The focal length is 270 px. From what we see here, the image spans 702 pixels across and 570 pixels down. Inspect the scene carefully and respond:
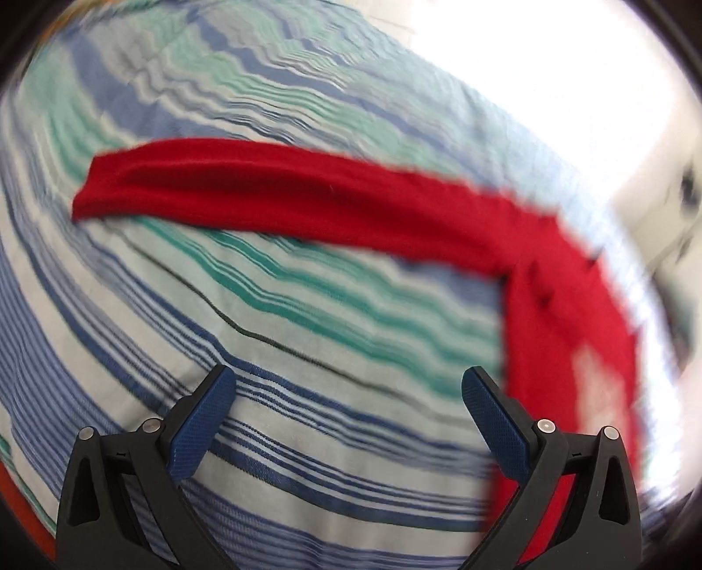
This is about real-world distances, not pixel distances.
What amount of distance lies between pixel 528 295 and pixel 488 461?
13.8 cm

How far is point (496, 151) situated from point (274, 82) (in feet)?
1.293

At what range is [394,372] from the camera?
0.129m

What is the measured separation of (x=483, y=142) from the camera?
1.280 ft

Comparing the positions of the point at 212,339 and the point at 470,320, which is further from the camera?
the point at 470,320

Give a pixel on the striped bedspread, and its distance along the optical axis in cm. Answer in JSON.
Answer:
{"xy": [306, 332], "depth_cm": 12.7}

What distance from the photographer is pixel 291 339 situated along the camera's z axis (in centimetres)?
12.3

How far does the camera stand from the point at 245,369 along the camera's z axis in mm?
108

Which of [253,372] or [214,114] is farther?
[214,114]

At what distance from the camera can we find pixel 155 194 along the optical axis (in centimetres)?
13.6

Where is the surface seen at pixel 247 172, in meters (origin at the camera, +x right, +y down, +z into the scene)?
(-0.065, -0.077, 0.154)

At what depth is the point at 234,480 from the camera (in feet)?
0.265

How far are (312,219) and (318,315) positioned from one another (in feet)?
0.216

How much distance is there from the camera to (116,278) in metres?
0.103

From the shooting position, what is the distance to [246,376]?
107 mm

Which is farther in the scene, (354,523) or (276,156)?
(276,156)

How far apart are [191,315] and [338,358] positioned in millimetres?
73

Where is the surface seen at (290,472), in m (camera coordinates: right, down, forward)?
(-0.023, 0.074, 0.091)
